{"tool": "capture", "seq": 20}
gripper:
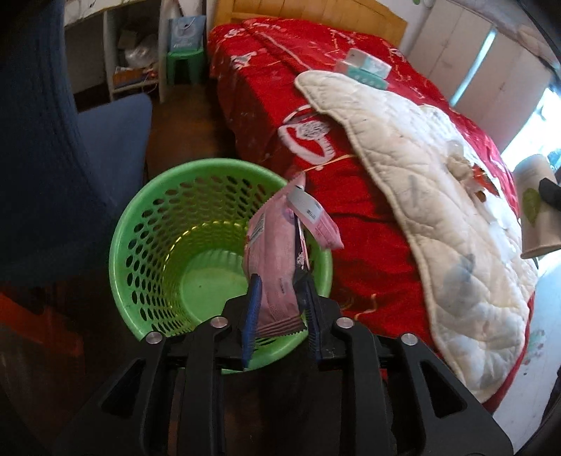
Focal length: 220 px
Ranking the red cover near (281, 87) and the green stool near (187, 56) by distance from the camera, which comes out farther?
green stool

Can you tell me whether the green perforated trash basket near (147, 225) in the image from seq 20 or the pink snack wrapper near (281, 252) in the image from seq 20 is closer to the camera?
pink snack wrapper

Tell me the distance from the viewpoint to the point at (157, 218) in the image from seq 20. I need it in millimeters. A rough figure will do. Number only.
277

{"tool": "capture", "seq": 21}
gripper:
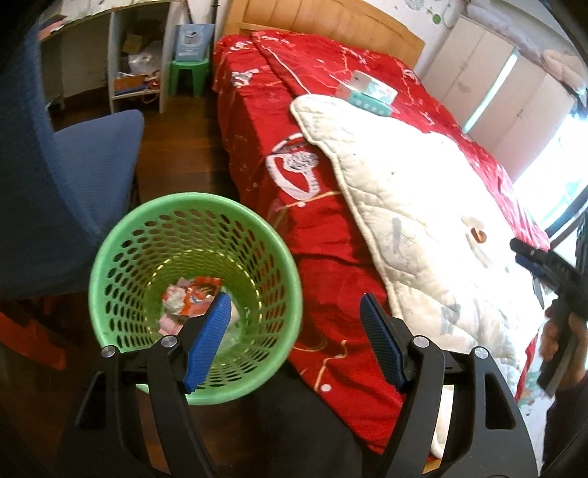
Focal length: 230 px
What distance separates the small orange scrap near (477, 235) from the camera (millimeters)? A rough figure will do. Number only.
324

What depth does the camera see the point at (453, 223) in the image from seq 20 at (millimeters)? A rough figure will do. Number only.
219

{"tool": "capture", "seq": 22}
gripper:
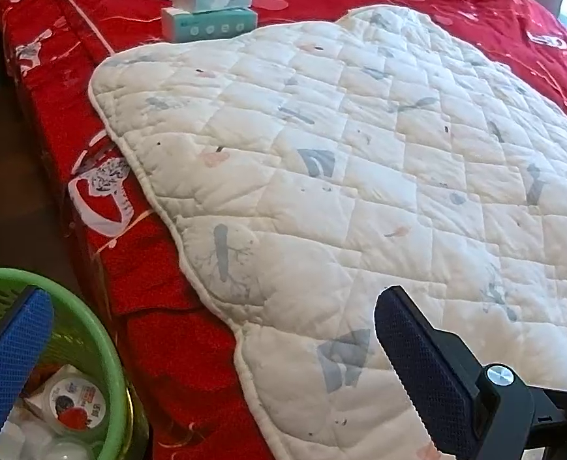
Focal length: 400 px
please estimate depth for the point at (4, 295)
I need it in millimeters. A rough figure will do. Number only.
354

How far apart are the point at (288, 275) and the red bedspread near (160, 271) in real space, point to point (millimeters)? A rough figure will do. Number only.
142

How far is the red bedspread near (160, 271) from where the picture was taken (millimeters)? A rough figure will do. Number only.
374

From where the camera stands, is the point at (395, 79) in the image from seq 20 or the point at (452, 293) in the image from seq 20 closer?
point at (452, 293) in the image from seq 20

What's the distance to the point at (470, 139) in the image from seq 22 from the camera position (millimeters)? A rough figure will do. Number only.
491

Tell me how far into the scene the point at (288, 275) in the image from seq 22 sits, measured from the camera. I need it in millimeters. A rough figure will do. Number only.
301

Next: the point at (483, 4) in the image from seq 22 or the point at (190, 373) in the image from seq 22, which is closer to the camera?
point at (190, 373) in the image from seq 22

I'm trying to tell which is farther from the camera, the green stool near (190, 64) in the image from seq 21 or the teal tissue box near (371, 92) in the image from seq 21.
green stool

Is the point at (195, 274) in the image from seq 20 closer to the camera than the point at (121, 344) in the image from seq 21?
No.

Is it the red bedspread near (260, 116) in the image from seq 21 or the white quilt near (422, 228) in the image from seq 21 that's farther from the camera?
red bedspread

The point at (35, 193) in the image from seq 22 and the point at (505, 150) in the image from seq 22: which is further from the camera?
point at (35, 193) in the image from seq 22

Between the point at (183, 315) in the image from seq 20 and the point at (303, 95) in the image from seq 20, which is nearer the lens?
point at (183, 315) in the image from seq 20

